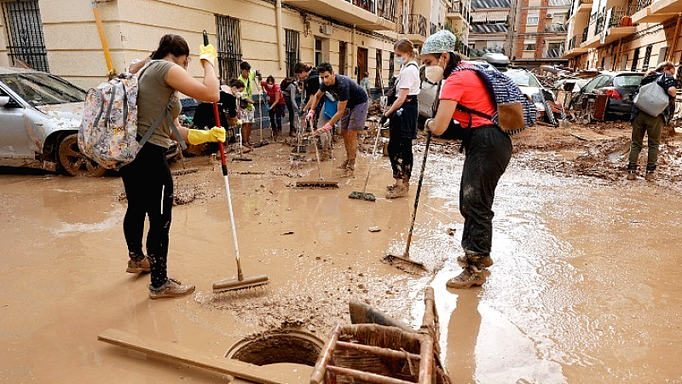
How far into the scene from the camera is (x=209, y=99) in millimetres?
2605

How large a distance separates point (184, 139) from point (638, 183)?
6450 millimetres

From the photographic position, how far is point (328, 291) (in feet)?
10.0

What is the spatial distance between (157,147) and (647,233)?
4.72 meters

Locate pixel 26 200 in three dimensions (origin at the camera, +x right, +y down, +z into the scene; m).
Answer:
(-4.12, 0.12, 5.21)

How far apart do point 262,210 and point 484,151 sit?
2.88 m

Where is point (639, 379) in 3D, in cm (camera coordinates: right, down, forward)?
(161, 101, 215)

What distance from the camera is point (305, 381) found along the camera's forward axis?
2160 mm

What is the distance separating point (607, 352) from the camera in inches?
93.0

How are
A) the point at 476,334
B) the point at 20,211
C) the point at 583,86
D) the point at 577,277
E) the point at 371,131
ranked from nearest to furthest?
the point at 476,334, the point at 577,277, the point at 20,211, the point at 371,131, the point at 583,86

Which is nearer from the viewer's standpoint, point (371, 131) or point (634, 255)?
point (634, 255)

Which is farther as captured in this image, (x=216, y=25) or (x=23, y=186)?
(x=216, y=25)

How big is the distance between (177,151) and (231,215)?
4404mm

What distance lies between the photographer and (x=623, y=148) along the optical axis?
8023 millimetres

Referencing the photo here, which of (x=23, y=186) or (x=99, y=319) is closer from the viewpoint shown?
(x=99, y=319)

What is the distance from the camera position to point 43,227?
14.2ft

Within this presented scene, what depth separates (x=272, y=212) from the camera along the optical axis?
484 cm

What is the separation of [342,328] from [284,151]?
7.23 metres

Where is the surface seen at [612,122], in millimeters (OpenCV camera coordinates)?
(8160, -2088, 11992)

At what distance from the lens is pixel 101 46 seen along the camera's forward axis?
7320mm

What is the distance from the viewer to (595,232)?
4.20 m

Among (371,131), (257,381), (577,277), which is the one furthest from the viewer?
(371,131)

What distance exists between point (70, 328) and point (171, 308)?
61 centimetres
